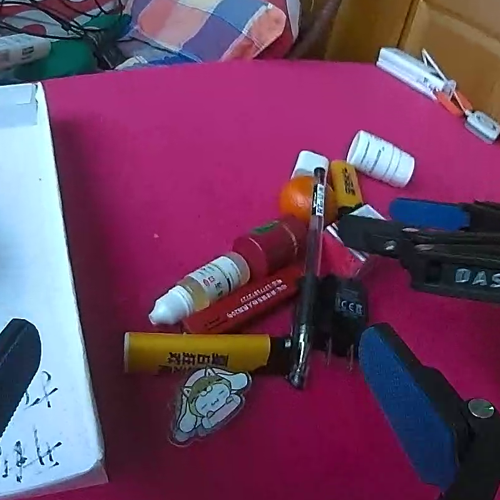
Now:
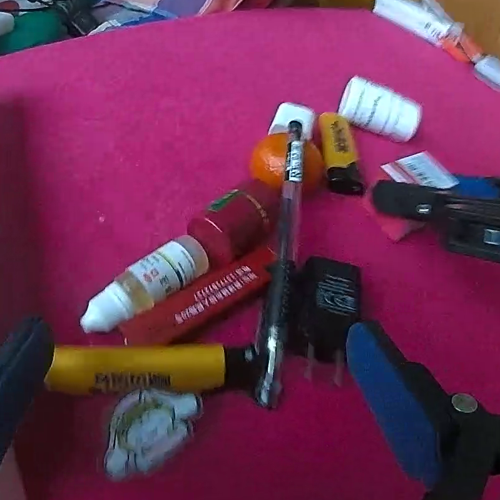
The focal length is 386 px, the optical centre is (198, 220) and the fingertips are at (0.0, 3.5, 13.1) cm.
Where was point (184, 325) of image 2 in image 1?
[234, 321]
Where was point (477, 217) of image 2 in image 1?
[449, 257]
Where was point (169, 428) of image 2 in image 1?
[227, 398]
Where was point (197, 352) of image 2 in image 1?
[248, 339]
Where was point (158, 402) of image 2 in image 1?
[219, 377]
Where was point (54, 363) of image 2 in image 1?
[127, 345]
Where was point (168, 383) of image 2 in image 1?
[226, 363]
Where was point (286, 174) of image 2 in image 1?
[312, 210]
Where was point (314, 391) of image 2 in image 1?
[333, 377]
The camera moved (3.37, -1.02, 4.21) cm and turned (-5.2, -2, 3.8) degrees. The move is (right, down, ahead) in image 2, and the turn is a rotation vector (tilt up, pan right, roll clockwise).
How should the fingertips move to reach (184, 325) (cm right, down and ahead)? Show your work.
In image 1: (234, 321)
Lens distortion: small
Corrected for the turn = (234, 321) rotated by (5.2, 2, -3.8) degrees = (252, 282)
Disparity in x = 252 - 184 = 68 px
Pixels from centre = 252 - 198 = 54 px
Depth = (focal length * move right - pixels from centre * move ahead) / disparity = (386 * 3.37 - 54 * 4.21) / 68 = (1300.82 - 227.34) / 68 = 1073.48 / 68 = 15.8 cm
Right of the camera = (x - centre x) * depth / focal length = (184 - 198) * 15.8 / 386 = -0.6 cm
Down from the camera = (y - centre y) * depth / focal length = (325 - 220) * 15.8 / 386 = 4.3 cm
From the fingertips = (right, down, depth) - fingertips = (-0.6, 4.3, 15.8) - (0.0, 3.5, 13.1) = (-0.6, 0.8, 2.7) cm
Between the fingers? no
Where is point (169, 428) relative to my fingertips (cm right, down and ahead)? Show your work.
In image 1: (227, 398)
Lens distortion: too large to triangulate
Depth by eye: about 12.0 cm
Right of the camera: about -1.0 cm
Down from the camera: about 7.3 cm
From the fingertips = (right, down, depth) - fingertips = (-1.0, 7.3, 12.0) - (0.0, 3.5, 13.1) = (-1.0, 3.8, -1.1) cm
Between the fingers? no
